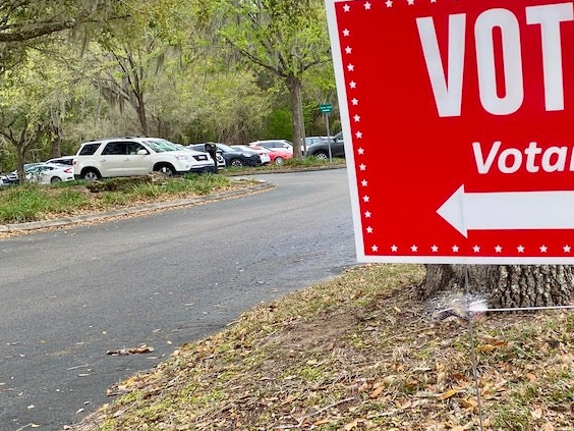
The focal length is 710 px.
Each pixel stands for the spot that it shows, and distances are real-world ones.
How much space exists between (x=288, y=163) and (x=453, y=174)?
2873 centimetres

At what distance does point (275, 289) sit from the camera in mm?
7170

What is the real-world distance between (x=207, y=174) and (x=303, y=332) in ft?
64.3

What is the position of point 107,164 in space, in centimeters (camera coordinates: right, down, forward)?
(-615, -169, 2572)

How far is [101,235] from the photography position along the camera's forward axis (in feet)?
43.7

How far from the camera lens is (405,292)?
4.56 metres

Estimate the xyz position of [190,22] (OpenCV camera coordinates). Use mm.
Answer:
(-2702, -5509, 21538)

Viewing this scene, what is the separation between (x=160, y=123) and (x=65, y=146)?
971cm

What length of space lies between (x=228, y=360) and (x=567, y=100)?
3105mm

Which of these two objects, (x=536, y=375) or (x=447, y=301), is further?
(x=447, y=301)

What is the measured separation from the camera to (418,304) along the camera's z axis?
4219 millimetres

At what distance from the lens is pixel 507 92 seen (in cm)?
209

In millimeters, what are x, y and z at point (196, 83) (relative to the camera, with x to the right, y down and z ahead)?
(-4194, -6248, 35351)

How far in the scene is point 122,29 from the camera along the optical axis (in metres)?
17.4

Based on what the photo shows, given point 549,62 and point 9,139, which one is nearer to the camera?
point 549,62

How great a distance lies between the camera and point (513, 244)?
2129mm

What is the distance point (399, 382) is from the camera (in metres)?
3.28

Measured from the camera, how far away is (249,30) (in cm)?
2898

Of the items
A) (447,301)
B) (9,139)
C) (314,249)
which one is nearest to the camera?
(447,301)

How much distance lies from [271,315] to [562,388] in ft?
9.80

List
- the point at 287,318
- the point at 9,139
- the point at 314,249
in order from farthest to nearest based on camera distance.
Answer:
the point at 9,139 → the point at 314,249 → the point at 287,318

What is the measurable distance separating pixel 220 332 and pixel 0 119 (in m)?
31.6

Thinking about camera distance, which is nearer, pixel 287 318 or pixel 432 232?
pixel 432 232
